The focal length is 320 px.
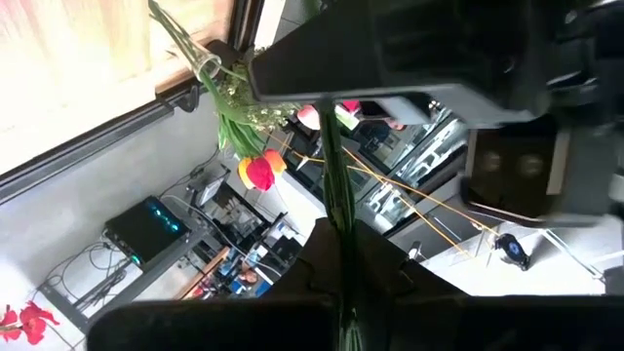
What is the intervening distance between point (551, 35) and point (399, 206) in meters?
4.868

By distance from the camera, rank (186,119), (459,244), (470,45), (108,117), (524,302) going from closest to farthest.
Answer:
(524,302) → (470,45) → (108,117) → (186,119) → (459,244)

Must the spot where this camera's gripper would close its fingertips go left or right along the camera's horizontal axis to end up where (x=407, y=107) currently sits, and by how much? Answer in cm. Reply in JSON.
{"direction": "right", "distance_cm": 2.8}

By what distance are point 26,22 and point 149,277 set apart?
2.954 metres

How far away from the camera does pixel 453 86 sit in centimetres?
9.6

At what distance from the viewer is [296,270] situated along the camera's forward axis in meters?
0.069

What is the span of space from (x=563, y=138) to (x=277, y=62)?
0.113 meters

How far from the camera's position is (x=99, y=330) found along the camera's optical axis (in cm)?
3.5

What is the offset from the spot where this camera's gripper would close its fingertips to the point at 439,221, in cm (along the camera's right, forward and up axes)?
(169.3, 431.6, -63.5)

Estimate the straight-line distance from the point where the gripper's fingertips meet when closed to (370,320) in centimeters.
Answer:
3.9

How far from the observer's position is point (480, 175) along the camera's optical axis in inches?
5.84

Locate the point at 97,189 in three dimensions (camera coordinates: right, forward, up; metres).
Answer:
(-1.500, 2.118, -0.097)

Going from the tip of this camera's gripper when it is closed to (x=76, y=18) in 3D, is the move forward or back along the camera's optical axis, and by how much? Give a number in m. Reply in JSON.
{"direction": "forward", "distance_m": 0.154}

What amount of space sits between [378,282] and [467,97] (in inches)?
2.67

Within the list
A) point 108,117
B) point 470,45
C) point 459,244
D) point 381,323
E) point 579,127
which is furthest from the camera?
point 459,244

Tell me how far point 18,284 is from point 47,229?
0.525m

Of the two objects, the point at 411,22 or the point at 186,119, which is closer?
the point at 411,22

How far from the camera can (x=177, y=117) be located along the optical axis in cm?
232.2

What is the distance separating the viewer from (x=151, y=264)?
2615mm

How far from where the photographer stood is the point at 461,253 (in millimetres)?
4264

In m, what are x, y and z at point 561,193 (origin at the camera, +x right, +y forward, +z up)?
(0.096, 0.123, -0.007)

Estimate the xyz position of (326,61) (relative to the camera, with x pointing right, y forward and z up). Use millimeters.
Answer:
(2, 97, 35)

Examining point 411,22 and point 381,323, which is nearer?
point 381,323

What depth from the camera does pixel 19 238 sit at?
184.2 centimetres

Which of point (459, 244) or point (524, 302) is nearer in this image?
point (524, 302)

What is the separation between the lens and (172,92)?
0.673 m

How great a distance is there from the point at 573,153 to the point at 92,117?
16.65 inches
